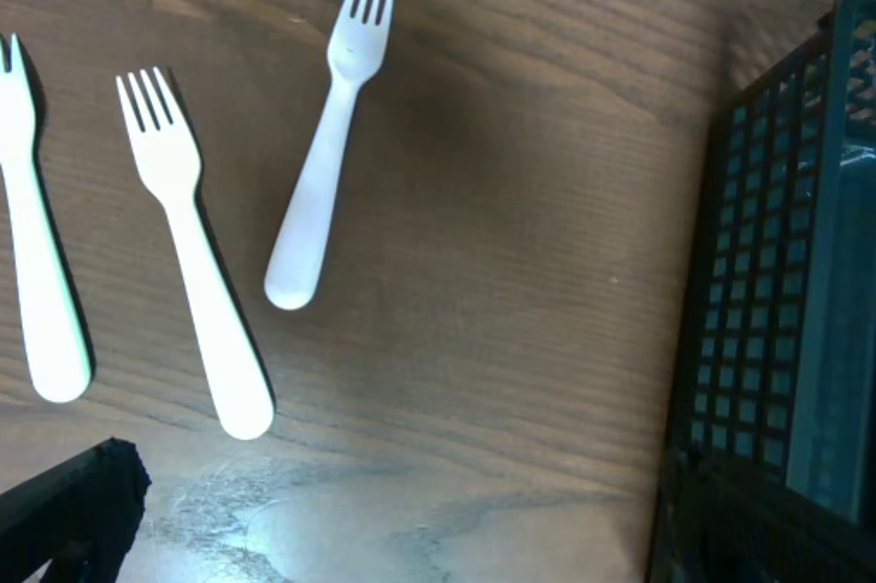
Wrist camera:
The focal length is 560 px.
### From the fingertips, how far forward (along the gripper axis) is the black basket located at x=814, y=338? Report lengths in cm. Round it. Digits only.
9

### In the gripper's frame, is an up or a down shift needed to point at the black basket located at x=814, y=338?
down

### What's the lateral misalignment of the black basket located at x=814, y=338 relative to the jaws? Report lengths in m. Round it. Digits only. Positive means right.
+0.14

